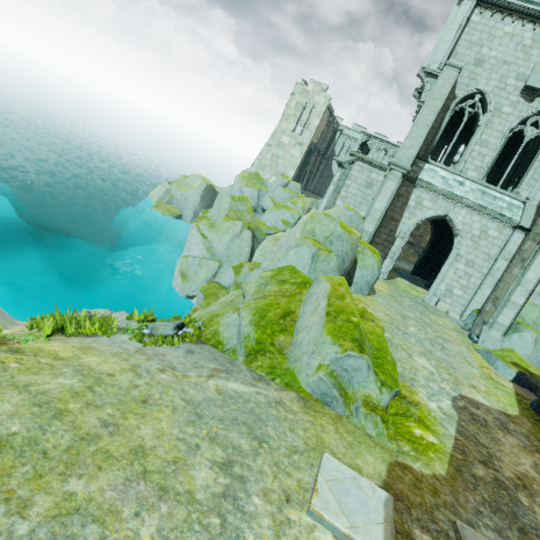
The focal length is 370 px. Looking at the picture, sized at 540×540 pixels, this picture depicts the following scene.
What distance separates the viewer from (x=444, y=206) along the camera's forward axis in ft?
66.6

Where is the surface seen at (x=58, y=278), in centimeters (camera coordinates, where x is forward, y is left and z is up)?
(2595, 1482, -49)

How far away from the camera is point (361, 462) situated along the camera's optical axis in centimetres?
569

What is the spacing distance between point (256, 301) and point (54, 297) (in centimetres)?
1739

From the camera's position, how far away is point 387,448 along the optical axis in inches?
252

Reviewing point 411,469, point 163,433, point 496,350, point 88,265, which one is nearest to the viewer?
point 163,433

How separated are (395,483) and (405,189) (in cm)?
1788

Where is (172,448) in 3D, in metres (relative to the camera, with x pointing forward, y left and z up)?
(4.39, 1.12, -2.03)

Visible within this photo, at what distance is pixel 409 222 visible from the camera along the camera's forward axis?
68.5 ft

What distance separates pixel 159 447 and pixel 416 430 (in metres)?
5.65

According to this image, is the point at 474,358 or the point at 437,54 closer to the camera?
the point at 474,358

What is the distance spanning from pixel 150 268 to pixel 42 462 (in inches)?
1107

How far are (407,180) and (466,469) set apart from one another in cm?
1647

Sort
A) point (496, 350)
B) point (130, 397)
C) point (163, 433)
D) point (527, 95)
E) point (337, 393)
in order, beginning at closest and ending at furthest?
point (163, 433)
point (130, 397)
point (337, 393)
point (496, 350)
point (527, 95)

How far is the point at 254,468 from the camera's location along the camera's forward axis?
4648 mm

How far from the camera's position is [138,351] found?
240 inches

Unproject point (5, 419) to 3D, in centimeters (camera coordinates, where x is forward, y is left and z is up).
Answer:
(381, 266, -149)

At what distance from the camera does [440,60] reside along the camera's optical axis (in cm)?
1947

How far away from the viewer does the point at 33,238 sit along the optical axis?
2916cm

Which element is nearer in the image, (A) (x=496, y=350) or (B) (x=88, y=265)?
(A) (x=496, y=350)

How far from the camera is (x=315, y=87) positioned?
44.0 m

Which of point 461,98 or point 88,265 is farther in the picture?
point 88,265

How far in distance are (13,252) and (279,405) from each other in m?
25.9
